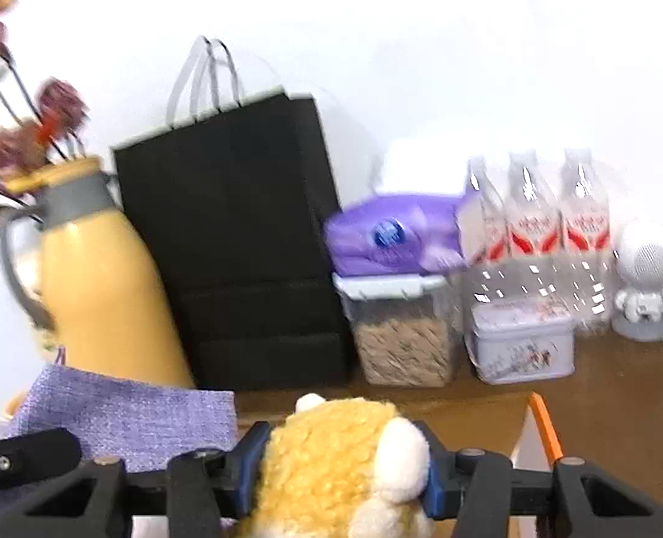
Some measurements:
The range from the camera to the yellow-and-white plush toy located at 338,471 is 9.5 centimeters.
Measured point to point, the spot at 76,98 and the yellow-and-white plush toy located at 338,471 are 50.7 centimeters apart.
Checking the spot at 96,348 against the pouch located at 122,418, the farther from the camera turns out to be the spot at 96,348.
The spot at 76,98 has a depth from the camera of 43.5 centimeters.
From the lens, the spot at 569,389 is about 39.9 centimeters away.
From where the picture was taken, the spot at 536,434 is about 26.0 centimeters away.
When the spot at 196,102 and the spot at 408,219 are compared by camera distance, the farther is the spot at 196,102.
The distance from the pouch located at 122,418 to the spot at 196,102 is 50.5 centimeters.
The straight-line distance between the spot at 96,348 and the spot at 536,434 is 39.9 centimeters.
